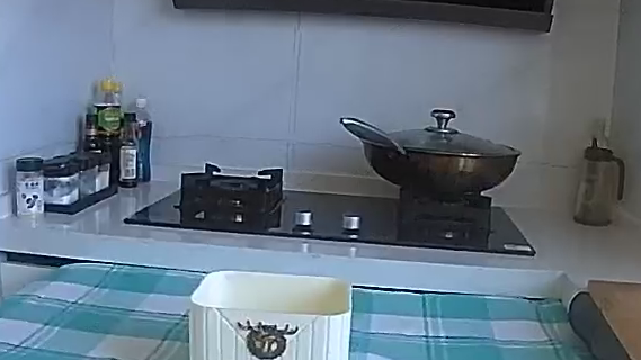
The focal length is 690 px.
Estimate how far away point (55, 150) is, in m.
1.405
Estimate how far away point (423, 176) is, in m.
1.295
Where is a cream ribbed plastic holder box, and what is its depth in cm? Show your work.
Pixel: (265, 340)
Opposite edges: (189, 344), (347, 353)
Size in the image = sqrt((347 - 189)**2 + (353 - 344)**2) = 158 px
Real size ~ 15.8 cm
Distance from the camera = focal length * real size / size in the image = 690 * 15.8 / 158 = 69.0 cm
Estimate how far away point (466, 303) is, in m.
1.096
